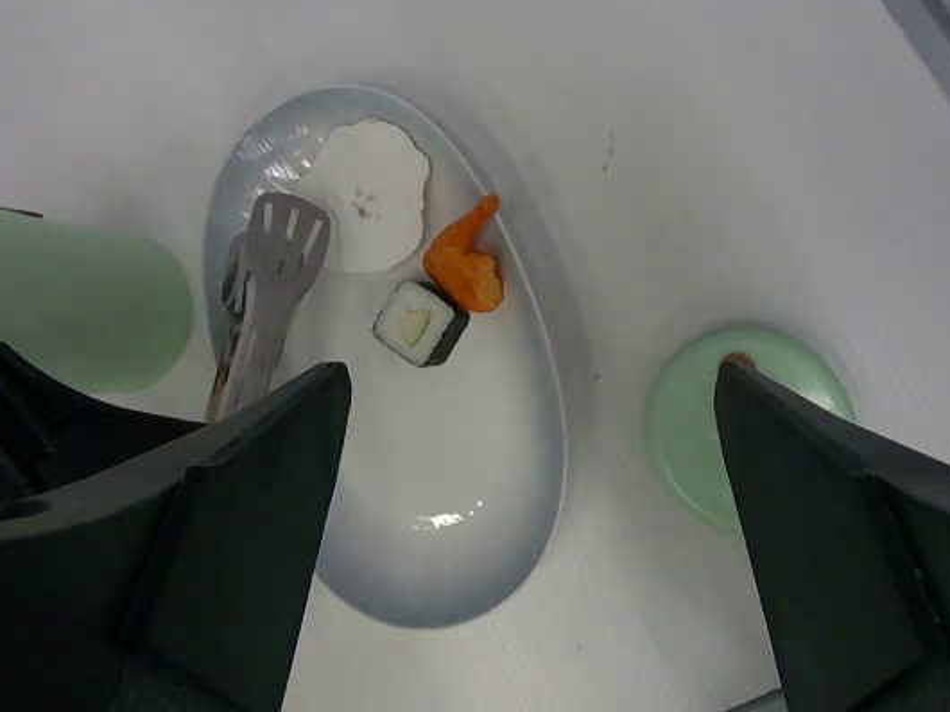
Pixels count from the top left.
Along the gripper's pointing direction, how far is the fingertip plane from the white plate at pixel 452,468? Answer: Around 0.101 meters
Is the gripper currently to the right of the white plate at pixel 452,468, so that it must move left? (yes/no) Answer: Yes
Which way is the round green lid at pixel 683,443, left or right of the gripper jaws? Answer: Right
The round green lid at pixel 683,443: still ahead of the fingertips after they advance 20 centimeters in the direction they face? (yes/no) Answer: No
